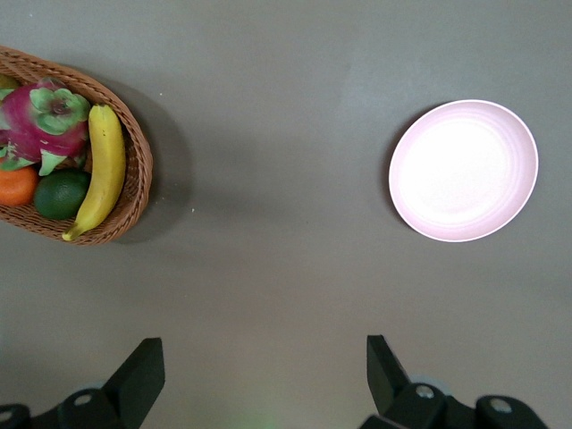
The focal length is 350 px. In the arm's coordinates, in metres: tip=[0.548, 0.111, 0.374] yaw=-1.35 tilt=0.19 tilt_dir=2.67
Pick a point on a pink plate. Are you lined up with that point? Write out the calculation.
Pink plate: pixel (463, 170)
Where the gripper would land: (307, 191)
Gap right in the picture: about 0.221 m
Gap up in the picture: about 0.033 m
Picture right, in the arm's axes = (cos(yaw), sin(yaw)) = (cos(-1.35), sin(-1.35)) = (0.219, -0.976)
Picture up, in the arm's axes = (-sin(yaw), cos(yaw)) = (0.976, 0.219)
Move = gap right * picture right + gap up * picture up = 0.221 * (0.219, -0.976) + 0.033 * (0.976, 0.219) = (0.081, -0.208) m
Goal = tip + move = (0.548, 0.111) + (0.081, -0.208) = (0.629, -0.097) m
Distance to move = sqrt(0.081^2 + (-0.208)^2) = 0.223 m
Lined up (within 0.02 m)? 0.223 >= 0.02, so no
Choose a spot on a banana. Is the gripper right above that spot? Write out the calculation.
Banana: pixel (105, 136)
Where the gripper would land: (307, 191)
Gap right in the picture: about -0.259 m
Gap up in the picture: about 0.088 m
Picture right, in the arm's axes = (cos(yaw), sin(yaw)) = (cos(-1.35), sin(-1.35)) = (0.219, -0.976)
Picture up, in the arm's axes = (-sin(yaw), cos(yaw)) = (0.976, 0.219)
Move = gap right * picture right + gap up * picture up = -0.259 * (0.219, -0.976) + 0.088 * (0.976, 0.219) = (0.029, 0.272) m
Goal = tip + move = (0.548, 0.111) + (0.029, 0.272) = (0.577, 0.383) m
Distance to move = sqrt(0.029^2 + 0.272^2) = 0.274 m
Lined up (within 0.02 m)? 0.274 >= 0.02, so no
